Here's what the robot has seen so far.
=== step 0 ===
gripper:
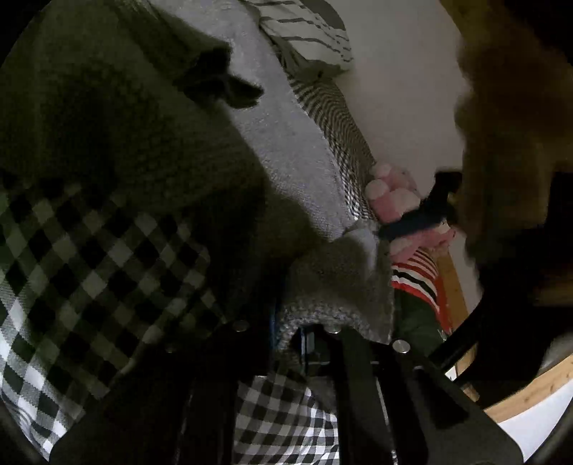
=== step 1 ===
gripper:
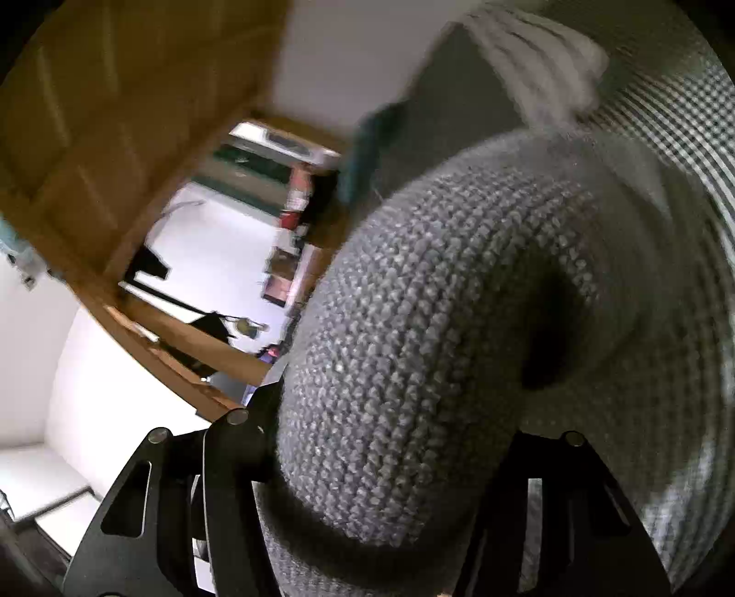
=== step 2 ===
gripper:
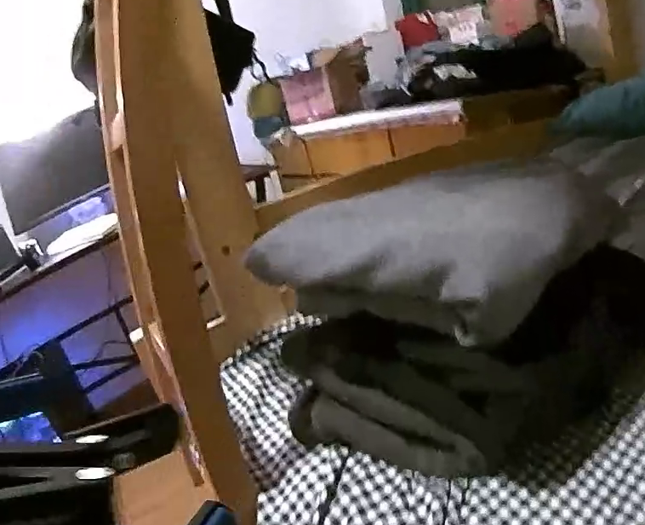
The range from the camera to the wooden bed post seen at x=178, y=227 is 486 mm.
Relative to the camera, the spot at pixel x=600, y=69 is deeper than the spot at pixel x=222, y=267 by 452 mm.
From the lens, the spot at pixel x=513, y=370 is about 408 mm away.
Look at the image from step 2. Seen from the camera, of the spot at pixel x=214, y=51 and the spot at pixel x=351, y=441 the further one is the spot at pixel x=214, y=51.
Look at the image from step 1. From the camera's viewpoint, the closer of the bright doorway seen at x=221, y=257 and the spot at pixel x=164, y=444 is the spot at pixel x=164, y=444.
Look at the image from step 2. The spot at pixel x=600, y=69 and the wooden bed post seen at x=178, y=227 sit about 1287 mm from each other.
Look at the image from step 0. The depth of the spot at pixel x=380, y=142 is 1017 mm.
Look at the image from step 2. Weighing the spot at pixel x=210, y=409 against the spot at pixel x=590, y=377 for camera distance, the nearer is the spot at pixel x=590, y=377.
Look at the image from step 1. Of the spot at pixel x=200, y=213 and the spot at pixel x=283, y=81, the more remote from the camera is the spot at pixel x=200, y=213.
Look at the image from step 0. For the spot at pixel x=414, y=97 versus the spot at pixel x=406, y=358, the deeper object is the spot at pixel x=414, y=97.
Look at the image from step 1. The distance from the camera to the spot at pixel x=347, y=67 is 955 mm.
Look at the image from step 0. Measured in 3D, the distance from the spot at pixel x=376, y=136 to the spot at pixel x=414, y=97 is 310 mm.
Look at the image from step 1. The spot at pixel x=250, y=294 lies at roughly 2305 mm from the camera.
